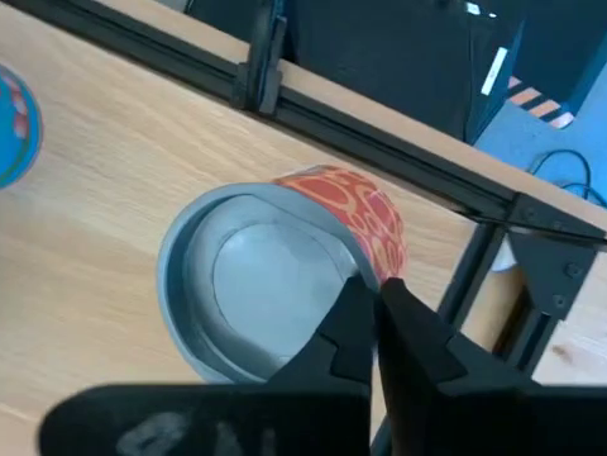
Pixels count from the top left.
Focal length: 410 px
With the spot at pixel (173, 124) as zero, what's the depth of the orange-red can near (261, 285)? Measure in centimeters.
approx. -9.5 cm

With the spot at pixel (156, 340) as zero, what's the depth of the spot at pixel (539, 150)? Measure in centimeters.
approx. 88.5 cm

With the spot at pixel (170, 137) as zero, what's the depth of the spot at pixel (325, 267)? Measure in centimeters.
approx. -10.1 cm

